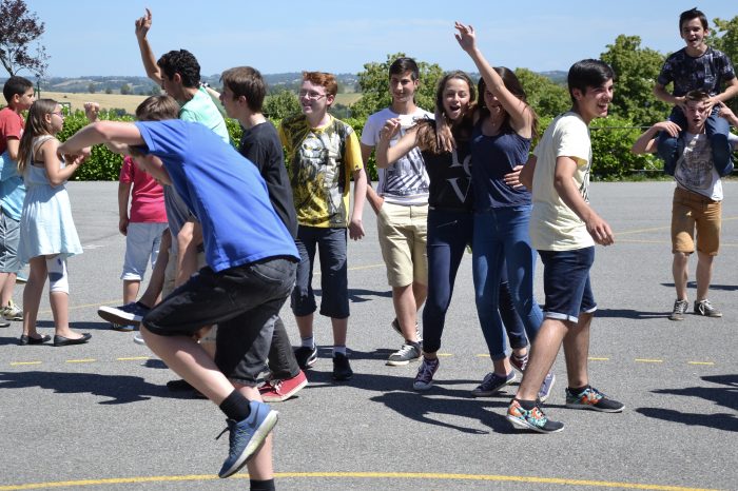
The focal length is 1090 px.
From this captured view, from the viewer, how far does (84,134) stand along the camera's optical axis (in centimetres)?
430

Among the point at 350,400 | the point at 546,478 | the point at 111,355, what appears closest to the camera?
the point at 546,478

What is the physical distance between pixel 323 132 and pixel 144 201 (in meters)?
1.91

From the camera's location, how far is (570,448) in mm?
5496

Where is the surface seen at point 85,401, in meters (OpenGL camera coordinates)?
(-1.69, -0.93, -6.52)

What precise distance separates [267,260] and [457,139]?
253cm

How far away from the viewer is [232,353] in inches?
179

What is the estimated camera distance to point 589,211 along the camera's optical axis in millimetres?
5457

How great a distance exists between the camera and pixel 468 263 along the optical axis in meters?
13.0

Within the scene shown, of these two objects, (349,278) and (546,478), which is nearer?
(546,478)

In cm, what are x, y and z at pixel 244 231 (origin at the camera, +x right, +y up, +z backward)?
(-51, 6, -442)

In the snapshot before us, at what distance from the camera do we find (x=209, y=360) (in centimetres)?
444

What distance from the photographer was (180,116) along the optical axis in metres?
6.70

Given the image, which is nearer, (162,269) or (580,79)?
(580,79)

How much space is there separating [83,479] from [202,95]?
2.81 m

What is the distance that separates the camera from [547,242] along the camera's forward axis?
5.81 m

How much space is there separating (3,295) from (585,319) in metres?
5.34

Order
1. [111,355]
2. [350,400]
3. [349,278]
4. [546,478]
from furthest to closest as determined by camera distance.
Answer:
[349,278]
[111,355]
[350,400]
[546,478]

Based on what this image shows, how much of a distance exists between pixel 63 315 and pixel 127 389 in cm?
161

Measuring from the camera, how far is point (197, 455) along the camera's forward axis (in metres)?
5.35

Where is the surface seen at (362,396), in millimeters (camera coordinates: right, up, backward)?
(-41, -916, -6617)

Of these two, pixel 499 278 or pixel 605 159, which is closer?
pixel 499 278

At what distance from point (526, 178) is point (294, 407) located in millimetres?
1879
